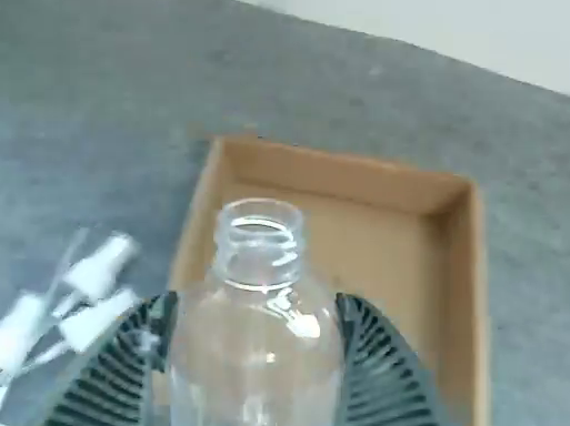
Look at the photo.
Depth estimate for pixel (433, 223), please. Give it in cm.
Answer:
31.5 cm.
Measure pixel (433, 223) to pixel (268, 407), straight line. Give it in cm.
Answer:
23.3 cm.
Not the pixel distance, the real one: how far is pixel (3, 69) from pixel (79, 13), in cm?
Answer:
7.6 cm.
